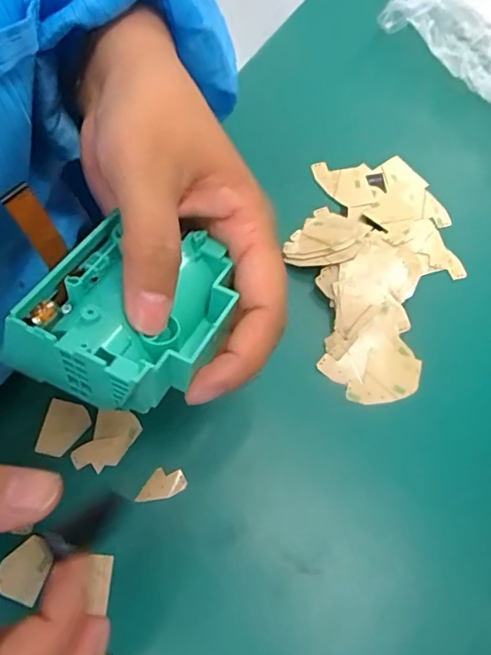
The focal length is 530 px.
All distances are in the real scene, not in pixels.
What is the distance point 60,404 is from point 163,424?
5.6 cm

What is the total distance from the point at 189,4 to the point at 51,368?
162 mm

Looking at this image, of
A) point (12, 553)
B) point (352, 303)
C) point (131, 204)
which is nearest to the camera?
point (131, 204)

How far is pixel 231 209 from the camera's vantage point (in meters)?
0.207

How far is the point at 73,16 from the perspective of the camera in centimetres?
21.9

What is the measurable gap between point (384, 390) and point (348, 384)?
2.0 cm

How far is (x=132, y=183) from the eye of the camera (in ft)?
0.597

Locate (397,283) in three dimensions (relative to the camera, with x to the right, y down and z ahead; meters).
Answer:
(0.085, -0.024, 0.306)

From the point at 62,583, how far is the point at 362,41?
425 mm

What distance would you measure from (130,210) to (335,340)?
6.06 inches

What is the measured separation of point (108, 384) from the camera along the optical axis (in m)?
0.178

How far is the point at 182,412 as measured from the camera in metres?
0.278

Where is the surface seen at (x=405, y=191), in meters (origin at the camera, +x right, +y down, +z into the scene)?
(0.099, -0.084, 0.347)

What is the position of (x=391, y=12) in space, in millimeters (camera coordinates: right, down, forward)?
(97, -210, 380)

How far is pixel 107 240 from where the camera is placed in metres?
0.207

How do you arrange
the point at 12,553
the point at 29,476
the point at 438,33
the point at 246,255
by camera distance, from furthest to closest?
1. the point at 438,33
2. the point at 12,553
3. the point at 246,255
4. the point at 29,476

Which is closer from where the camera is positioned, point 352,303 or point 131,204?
point 131,204

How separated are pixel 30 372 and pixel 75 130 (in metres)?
0.134

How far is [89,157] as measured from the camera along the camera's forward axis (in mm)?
235

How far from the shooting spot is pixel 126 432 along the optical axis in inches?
10.67

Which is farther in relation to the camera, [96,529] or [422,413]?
[422,413]

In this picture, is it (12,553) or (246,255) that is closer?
(246,255)

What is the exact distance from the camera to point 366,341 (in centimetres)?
29.5
